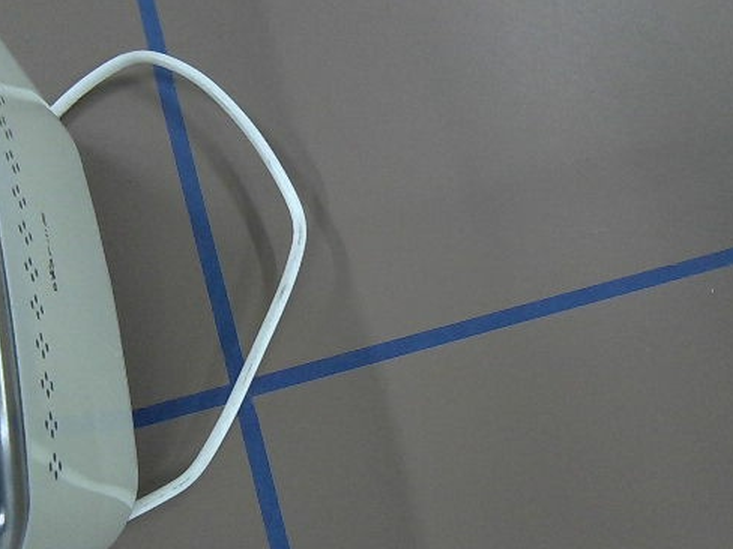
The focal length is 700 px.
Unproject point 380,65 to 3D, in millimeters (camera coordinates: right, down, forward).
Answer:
(9, -131, 439)

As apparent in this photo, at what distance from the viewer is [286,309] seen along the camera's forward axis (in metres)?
0.400

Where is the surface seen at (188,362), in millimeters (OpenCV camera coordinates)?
(-99, 49, 389)

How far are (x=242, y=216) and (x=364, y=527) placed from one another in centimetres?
18.9

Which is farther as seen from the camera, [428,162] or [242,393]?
[428,162]

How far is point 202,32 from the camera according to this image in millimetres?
433

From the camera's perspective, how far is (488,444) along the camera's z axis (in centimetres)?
39.3

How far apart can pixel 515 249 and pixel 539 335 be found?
0.054 metres

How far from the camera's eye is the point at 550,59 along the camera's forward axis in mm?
451

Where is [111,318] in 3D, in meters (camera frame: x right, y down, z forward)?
(-0.132, 0.023, 0.364)

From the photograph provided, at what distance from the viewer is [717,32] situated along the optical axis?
18.40 inches

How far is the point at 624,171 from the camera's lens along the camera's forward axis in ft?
1.438

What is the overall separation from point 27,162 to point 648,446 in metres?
0.352

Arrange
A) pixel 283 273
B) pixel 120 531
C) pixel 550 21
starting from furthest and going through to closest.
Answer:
pixel 550 21 > pixel 283 273 > pixel 120 531

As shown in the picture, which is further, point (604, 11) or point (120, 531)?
point (604, 11)

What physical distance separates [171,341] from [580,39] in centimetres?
32.0

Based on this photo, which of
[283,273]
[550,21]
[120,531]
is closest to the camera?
[120,531]

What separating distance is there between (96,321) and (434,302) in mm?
185

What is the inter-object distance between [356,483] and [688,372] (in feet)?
0.685

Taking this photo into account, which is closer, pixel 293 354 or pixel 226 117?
pixel 293 354

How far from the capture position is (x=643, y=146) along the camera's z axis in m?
0.444

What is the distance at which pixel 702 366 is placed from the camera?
0.415m

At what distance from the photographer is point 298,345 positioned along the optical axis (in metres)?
0.396
